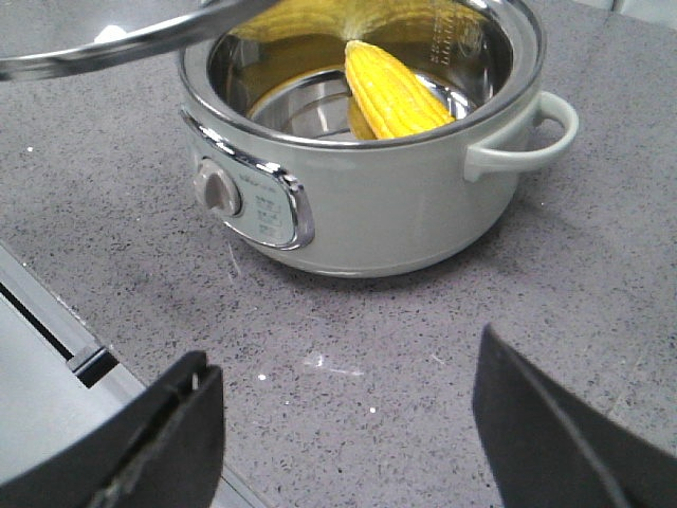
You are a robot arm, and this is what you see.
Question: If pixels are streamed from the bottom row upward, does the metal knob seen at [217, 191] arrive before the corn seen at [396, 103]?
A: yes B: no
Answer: A

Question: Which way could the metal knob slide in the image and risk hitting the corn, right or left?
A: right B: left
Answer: A

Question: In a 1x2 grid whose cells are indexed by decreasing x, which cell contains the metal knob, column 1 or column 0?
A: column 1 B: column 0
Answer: A

